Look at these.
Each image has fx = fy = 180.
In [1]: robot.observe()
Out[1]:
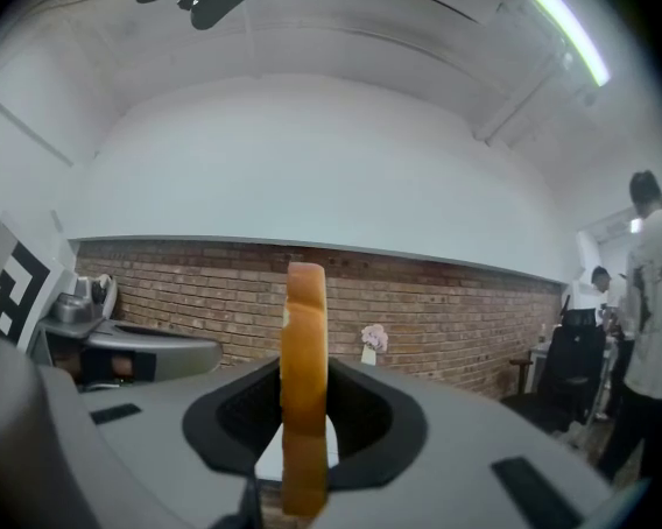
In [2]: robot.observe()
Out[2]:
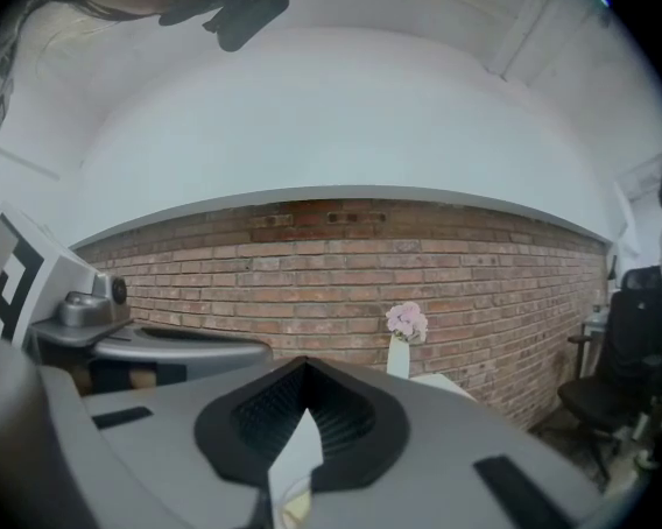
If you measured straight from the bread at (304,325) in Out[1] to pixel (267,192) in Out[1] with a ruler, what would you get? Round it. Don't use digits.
Eighty-seven centimetres

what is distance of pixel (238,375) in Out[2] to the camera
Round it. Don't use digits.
Seven centimetres

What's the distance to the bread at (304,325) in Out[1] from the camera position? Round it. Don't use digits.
Nine centimetres

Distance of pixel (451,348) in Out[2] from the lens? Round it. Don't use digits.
Fifty-nine centimetres

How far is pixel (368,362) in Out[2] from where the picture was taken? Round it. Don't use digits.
Fifty-eight centimetres

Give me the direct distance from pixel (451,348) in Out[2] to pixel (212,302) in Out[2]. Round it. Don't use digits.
Ninety-seven centimetres

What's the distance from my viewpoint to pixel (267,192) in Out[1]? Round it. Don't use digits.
Eighty-one centimetres

